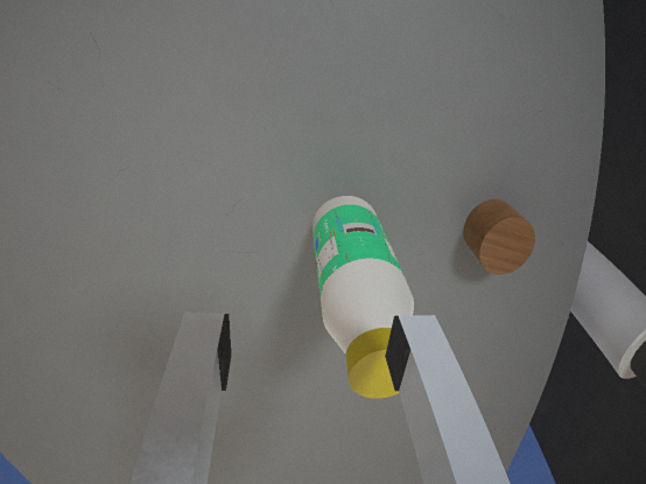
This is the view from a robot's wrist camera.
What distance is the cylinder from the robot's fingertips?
18.9 cm
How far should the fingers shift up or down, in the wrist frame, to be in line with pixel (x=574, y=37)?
up: 11.5 cm
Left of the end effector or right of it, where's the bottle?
right
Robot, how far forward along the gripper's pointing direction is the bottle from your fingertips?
5.7 cm
